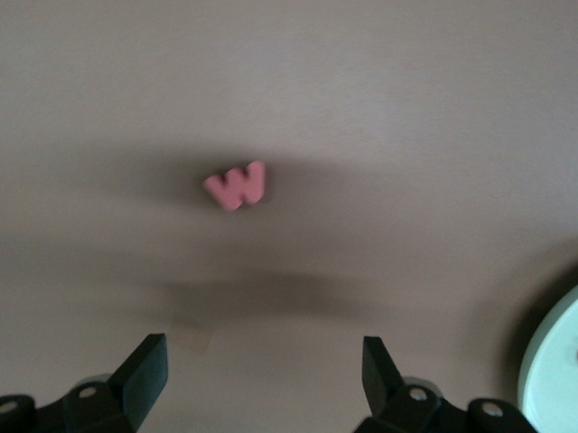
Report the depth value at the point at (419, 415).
Along the camera's viewing axis, the point at (419, 415) is 0.096 metres out.
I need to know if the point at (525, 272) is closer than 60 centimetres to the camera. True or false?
true
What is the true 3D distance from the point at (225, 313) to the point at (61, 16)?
Measured in 3D, the distance from the point at (225, 313) to the point at (61, 16) is 0.207 metres.
